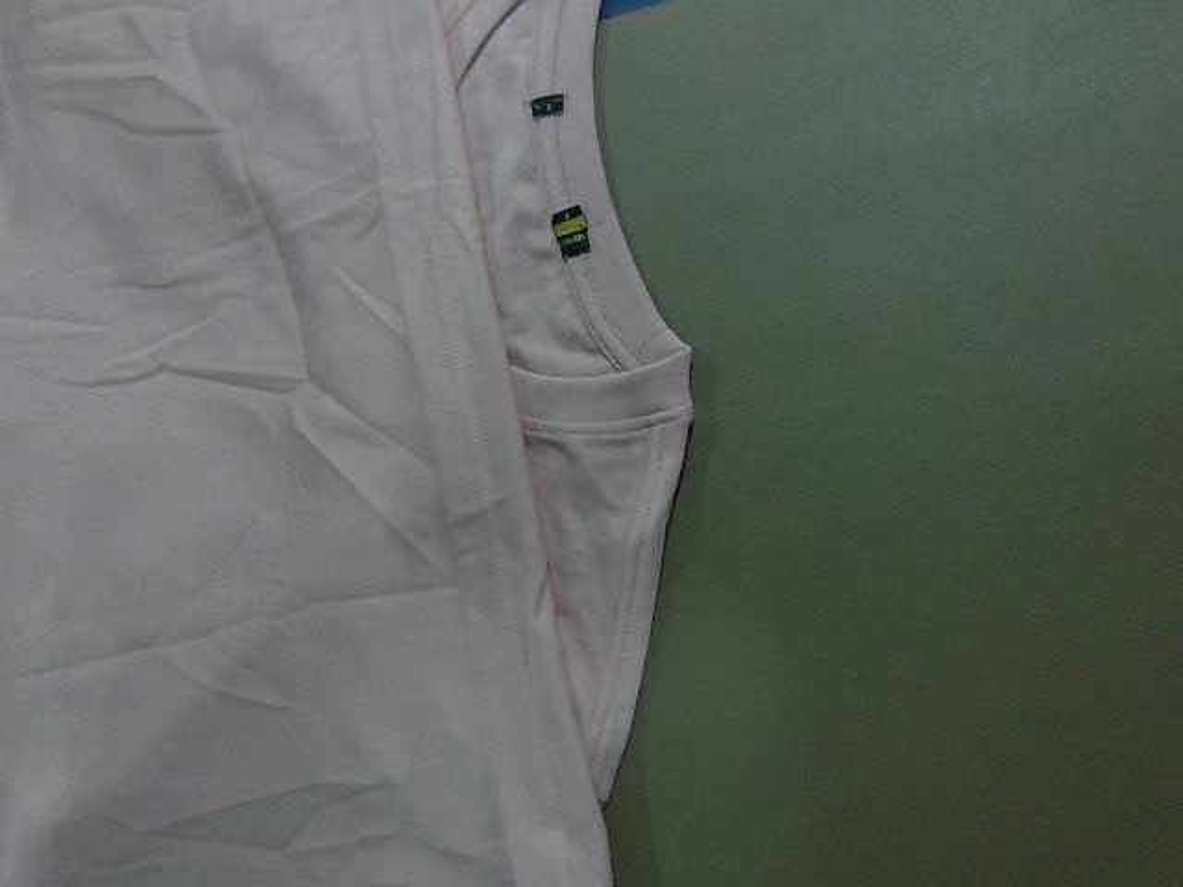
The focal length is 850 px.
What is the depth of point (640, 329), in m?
0.298
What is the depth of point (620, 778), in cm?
28.4
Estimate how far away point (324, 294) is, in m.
0.340
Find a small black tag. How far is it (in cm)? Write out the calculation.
Pixel: (568, 222)
Edge pixels: (564, 209), (579, 254)
Apparent span = sqrt((579 - 564)^2 + (254 - 209)^2) = 47 px
Real span ≈ 1.8 cm
Depth = focal length * real span / apparent span = 850 * 1.8 / 47 = 32.6 cm
